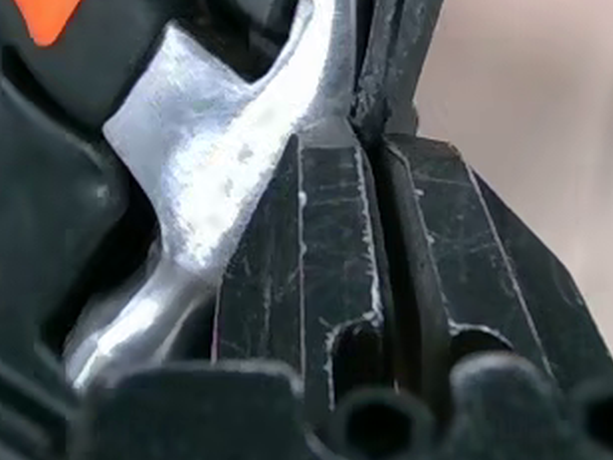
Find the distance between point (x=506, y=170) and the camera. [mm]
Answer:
213 millimetres
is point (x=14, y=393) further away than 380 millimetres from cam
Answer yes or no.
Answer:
no
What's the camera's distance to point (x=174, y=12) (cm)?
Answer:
12.2 centimetres
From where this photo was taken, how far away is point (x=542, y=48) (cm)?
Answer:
23.2 centimetres
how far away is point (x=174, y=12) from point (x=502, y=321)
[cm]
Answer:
7.8 centimetres
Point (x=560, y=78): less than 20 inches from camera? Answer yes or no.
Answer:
yes
